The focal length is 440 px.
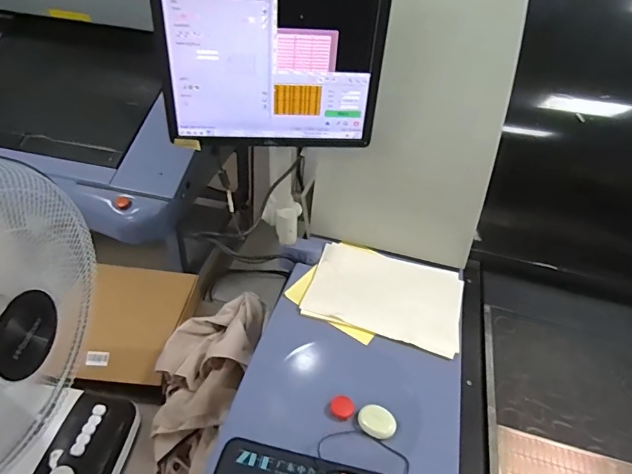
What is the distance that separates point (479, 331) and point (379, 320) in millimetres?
199

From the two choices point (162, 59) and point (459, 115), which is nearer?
point (162, 59)

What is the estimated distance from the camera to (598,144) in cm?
132.9

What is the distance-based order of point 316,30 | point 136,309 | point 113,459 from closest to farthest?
point 316,30
point 113,459
point 136,309

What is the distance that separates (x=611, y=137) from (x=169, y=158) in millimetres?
1371

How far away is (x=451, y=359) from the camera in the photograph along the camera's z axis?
2.724ft

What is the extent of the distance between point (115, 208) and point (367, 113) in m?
0.914

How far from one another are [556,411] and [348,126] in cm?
61.3

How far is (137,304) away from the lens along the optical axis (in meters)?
1.129

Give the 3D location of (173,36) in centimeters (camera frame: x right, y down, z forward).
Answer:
(-23.0, -32.3, 70.7)

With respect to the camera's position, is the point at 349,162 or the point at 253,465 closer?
the point at 253,465

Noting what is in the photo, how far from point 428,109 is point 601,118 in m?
0.725

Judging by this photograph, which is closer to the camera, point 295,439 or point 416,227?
point 295,439

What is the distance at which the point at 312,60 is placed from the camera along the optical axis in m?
0.748

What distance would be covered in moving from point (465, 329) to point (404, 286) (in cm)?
15.5

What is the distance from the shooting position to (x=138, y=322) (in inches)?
43.69

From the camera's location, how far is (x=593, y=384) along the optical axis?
2.602 feet

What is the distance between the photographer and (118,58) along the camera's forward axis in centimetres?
163.9

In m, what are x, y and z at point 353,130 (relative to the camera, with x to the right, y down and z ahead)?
(0.070, -0.200, 0.832)

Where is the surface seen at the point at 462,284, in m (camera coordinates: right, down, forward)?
(0.323, 0.103, 0.990)

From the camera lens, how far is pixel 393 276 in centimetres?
99.9

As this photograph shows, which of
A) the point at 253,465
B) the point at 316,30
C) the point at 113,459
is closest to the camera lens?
the point at 253,465

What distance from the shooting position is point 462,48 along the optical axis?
84.2cm
